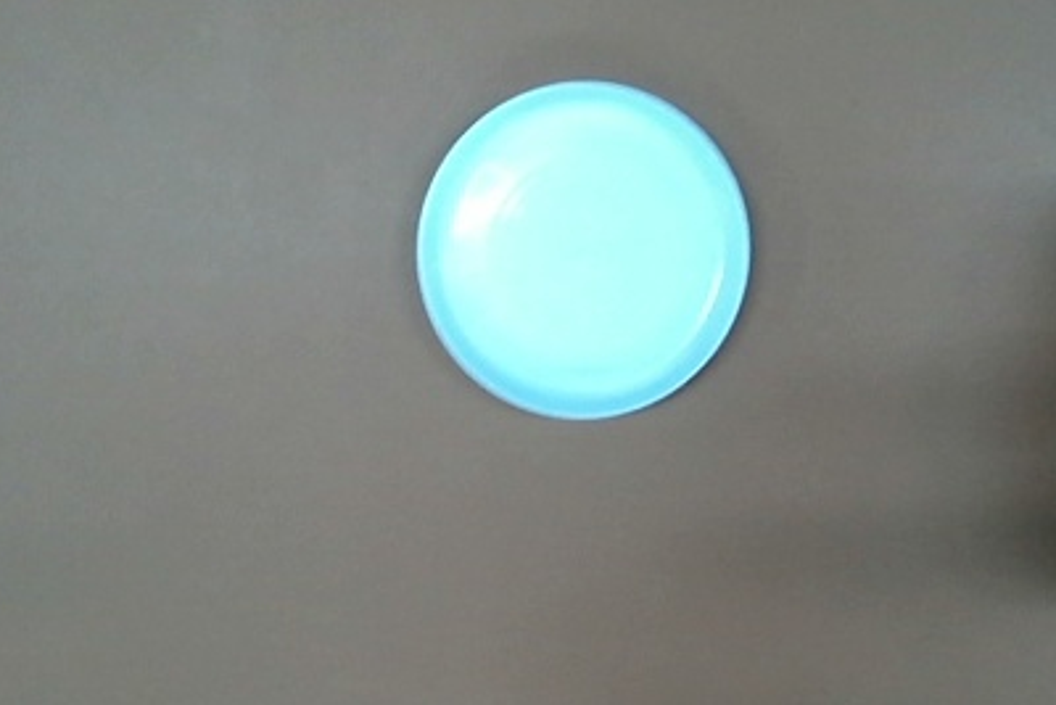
The true width of the blue plate near (582, 249) is 185 mm.
